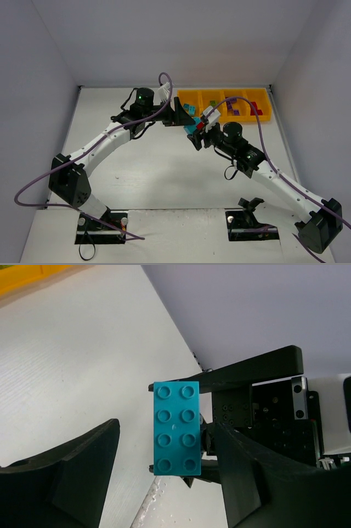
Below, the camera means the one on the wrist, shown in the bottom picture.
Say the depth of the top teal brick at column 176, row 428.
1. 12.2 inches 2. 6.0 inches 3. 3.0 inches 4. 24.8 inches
2. 6.0 inches
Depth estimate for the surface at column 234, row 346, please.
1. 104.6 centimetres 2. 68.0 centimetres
2. 68.0 centimetres
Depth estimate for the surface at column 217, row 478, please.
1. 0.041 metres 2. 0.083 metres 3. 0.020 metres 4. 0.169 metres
4. 0.169 metres
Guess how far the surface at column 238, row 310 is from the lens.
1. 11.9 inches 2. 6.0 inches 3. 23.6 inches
3. 23.6 inches
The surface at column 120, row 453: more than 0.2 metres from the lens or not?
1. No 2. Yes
2. Yes
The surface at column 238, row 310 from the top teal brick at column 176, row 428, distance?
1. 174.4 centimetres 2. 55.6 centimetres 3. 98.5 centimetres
2. 55.6 centimetres
